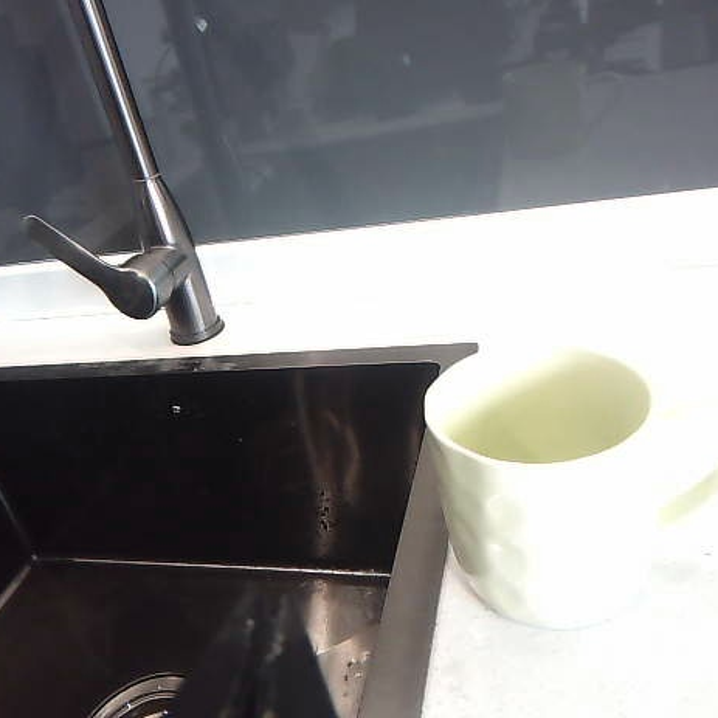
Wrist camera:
If the faucet at 162,276 were picked up and set down at the mug at 531,416, it would have traveled across the image to the right.
Along the camera's depth axis, the mug at 531,416 relative to the faucet at 162,276 is closer.
Vertical direction in the photo, the mug at 531,416 to the faucet at 162,276: up.
